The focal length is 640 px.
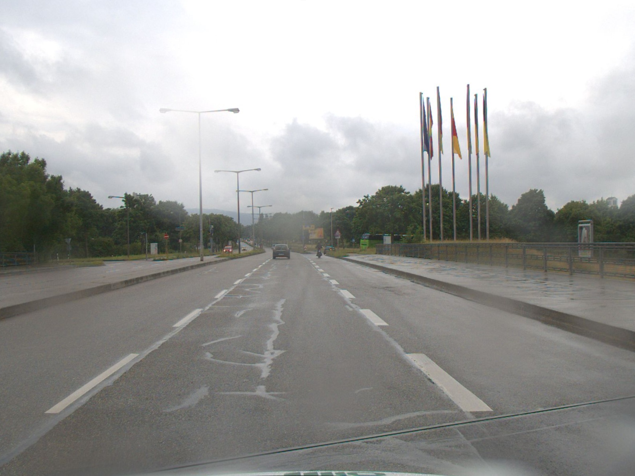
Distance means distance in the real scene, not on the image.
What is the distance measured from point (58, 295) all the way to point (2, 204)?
46.1 meters

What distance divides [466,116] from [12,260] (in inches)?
2156

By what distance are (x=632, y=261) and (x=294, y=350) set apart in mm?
13246

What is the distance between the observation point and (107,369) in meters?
7.14

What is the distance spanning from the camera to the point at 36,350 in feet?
27.5

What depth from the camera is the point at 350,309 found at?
1398 centimetres

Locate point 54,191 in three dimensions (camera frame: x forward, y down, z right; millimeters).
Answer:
(56906, -3955, -23568)

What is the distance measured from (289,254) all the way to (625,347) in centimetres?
5348

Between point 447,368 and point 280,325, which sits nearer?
point 447,368

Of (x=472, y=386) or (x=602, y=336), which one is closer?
(x=472, y=386)

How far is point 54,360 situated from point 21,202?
147ft

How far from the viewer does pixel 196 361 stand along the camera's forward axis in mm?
7656

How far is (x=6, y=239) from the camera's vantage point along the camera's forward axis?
4972 centimetres

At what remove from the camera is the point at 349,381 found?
6751 millimetres

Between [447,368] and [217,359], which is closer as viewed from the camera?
[447,368]

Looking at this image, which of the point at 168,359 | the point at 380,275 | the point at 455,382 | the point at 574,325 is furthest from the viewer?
the point at 380,275

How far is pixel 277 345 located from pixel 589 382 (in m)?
4.14

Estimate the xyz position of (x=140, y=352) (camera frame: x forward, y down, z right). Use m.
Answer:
(8.40, 1.43, -2.34)

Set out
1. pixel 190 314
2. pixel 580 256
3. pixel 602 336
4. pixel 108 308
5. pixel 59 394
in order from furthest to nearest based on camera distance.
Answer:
1. pixel 580 256
2. pixel 108 308
3. pixel 190 314
4. pixel 602 336
5. pixel 59 394

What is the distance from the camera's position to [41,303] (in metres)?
14.2

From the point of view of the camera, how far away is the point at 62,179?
192ft

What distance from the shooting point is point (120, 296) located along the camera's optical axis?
16.9m

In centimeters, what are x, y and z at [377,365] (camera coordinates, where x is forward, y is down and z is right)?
(764, 144, 71)
